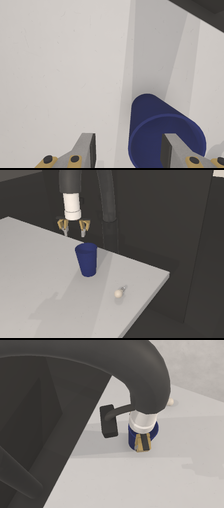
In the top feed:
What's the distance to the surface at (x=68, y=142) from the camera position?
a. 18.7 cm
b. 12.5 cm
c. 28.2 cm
c. 28.2 cm
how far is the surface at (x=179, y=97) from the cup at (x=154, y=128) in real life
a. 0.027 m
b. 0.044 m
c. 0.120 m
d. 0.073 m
d. 0.073 m
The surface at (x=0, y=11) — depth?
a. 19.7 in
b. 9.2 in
b. 9.2 in
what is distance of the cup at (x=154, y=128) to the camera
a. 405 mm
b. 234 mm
b. 234 mm
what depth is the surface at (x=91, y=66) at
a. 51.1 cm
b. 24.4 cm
b. 24.4 cm
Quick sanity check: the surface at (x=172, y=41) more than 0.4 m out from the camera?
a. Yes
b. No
b. No
